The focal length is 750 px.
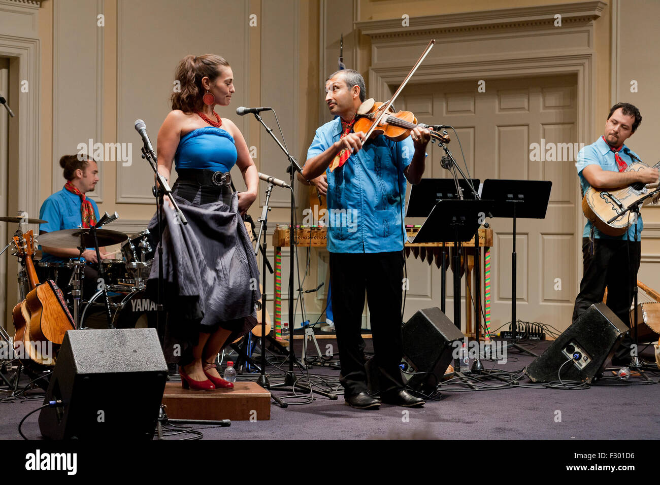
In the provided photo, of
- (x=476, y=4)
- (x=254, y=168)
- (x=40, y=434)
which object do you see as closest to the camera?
(x=40, y=434)

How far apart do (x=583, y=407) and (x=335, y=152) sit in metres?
1.96

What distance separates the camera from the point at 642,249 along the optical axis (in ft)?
23.6

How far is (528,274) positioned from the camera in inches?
309

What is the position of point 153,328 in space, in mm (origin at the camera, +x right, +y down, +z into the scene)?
(-710, 347, 2992)

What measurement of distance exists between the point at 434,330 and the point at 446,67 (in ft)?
14.3

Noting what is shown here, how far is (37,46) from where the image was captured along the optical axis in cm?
670

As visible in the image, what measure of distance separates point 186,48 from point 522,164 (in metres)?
3.68

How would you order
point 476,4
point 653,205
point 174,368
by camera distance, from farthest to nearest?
point 476,4, point 653,205, point 174,368

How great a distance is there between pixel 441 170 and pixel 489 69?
1.21 metres

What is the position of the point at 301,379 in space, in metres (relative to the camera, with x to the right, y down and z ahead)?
(-0.19, 0.91, 4.93)

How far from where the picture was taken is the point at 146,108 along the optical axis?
732 centimetres

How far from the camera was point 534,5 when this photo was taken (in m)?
7.50

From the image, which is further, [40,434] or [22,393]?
[22,393]

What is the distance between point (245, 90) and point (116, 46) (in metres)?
1.40

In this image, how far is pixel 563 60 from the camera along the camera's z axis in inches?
294

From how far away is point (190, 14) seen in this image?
7613mm

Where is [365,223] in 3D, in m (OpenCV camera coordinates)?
(0.18, -0.10, 3.85)

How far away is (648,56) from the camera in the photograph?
23.6ft

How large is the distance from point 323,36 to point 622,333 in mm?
5139

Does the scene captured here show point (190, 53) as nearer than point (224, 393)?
No

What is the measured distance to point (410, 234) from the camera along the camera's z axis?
660 centimetres

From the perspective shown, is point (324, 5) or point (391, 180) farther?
point (324, 5)
